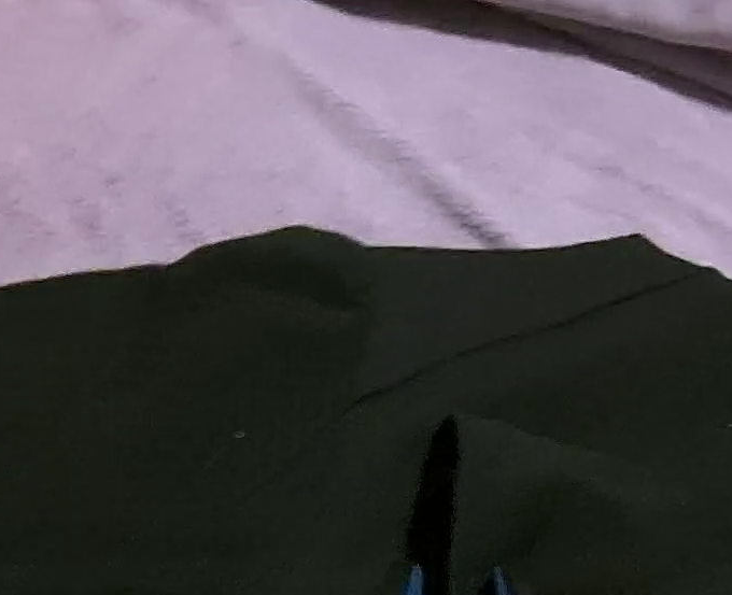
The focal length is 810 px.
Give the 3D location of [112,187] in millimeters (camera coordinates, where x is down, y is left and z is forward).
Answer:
(-37, 84, 257)

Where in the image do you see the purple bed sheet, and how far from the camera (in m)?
(128, 126), 0.282 m

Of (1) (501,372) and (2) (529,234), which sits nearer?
(1) (501,372)

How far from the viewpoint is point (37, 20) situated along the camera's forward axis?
32.6 centimetres

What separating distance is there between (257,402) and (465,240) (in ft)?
0.360

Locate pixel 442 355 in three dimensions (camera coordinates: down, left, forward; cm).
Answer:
(1.5, -2.0, 21.1)

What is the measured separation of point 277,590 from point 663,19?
1.122 feet

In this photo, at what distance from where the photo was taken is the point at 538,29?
0.404m

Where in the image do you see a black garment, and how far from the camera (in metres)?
[20, 513], 0.160 metres

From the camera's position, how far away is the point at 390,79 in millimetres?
340

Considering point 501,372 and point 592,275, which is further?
point 592,275

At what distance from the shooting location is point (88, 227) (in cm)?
24.2

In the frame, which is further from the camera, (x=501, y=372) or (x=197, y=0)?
(x=197, y=0)

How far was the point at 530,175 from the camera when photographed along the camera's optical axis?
0.309 m

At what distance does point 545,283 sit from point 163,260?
4.54 inches

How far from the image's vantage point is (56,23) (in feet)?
1.073

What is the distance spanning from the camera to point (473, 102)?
339 mm

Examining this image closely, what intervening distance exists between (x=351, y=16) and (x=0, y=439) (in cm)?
27.4

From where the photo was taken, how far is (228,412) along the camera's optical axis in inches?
7.46
